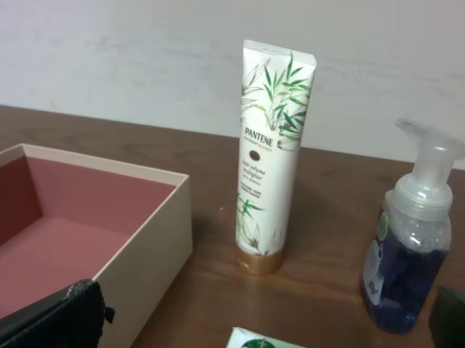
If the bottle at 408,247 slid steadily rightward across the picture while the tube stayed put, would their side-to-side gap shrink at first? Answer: No.
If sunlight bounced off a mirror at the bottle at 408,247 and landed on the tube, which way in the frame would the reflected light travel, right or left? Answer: Left.
